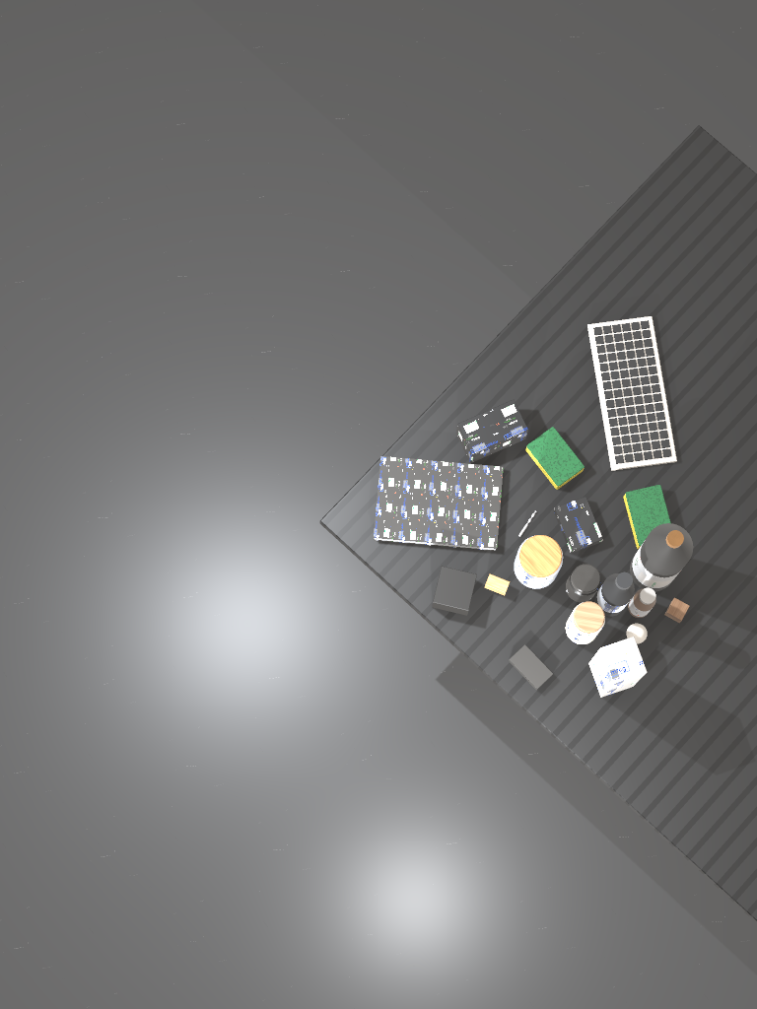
So how far away from us is the box at pixel (617, 666) in this picture? Round it. Don't use digits. Answer: Three hundred seventy-three centimetres
Quick check: how far is the bottle at pixel (615, 593) from the sponge at pixel (555, 457)? Round it. Don't use digits. Answer: Thirty-four centimetres
dist the box at pixel (617, 666) to the keyboard at pixel (632, 393)? Round it. Don't use digits. Answer: Sixty-one centimetres
